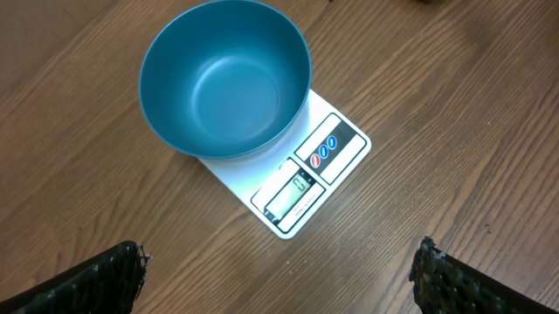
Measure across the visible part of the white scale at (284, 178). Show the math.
True size ≈ 15.1 cm
Opposite edges: (242, 202), (331, 106)
Size in pixels = √((331 - 242)² + (202 - 106)²) = 131 px
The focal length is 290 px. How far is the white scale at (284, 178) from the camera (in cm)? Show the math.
Distance = focal length × true size / size in pixels = 290 × 15.1 / 131 = 33.4 cm
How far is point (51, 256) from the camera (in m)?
0.341
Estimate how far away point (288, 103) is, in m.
0.309
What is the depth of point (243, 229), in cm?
32.8
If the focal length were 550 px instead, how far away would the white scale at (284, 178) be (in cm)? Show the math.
Distance = focal length × true size / size in pixels = 550 × 15.1 / 131 = 63.4 cm
